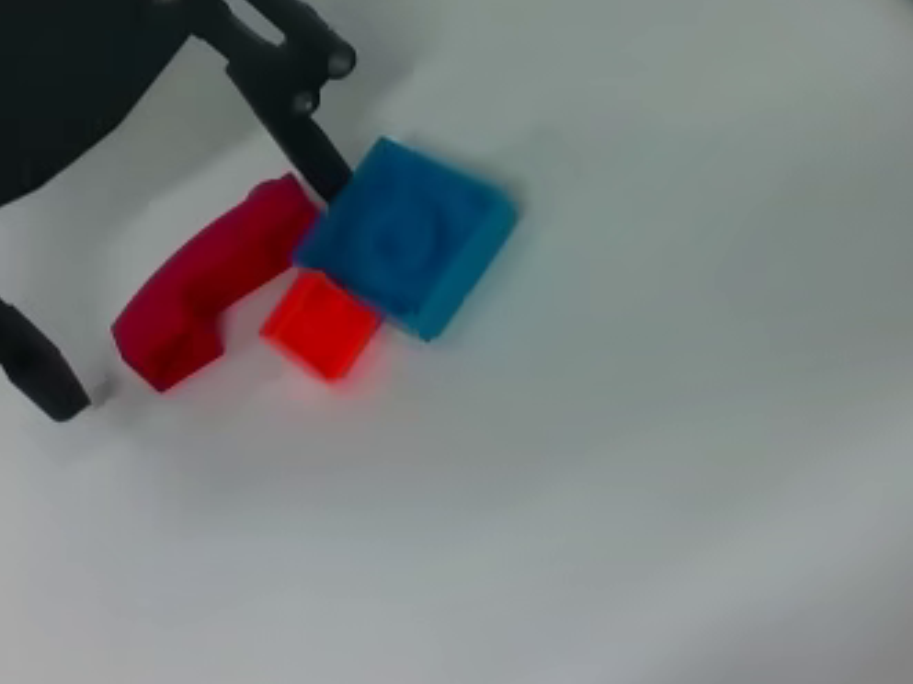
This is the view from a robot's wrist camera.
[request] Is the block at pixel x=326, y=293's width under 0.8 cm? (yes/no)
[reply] No
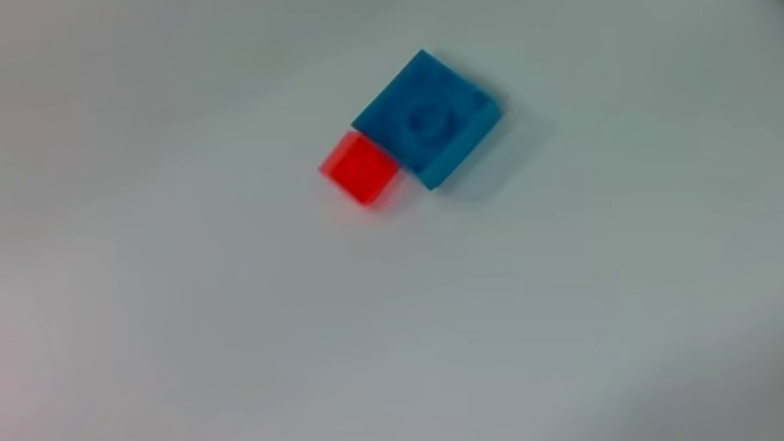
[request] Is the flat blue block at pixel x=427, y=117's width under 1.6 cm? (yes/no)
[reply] No
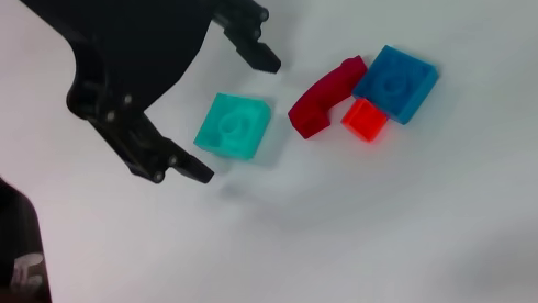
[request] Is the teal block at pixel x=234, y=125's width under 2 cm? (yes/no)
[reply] No
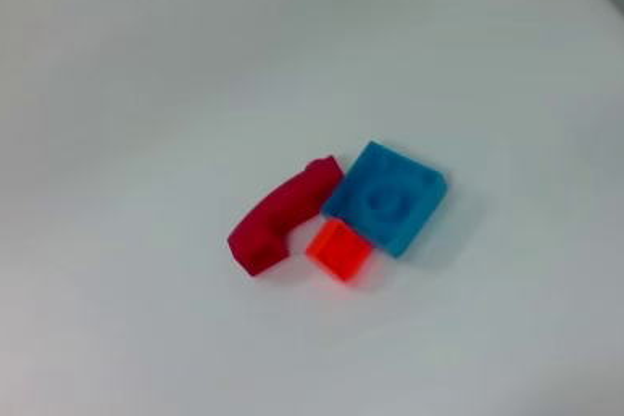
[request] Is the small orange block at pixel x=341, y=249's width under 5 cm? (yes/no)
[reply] Yes
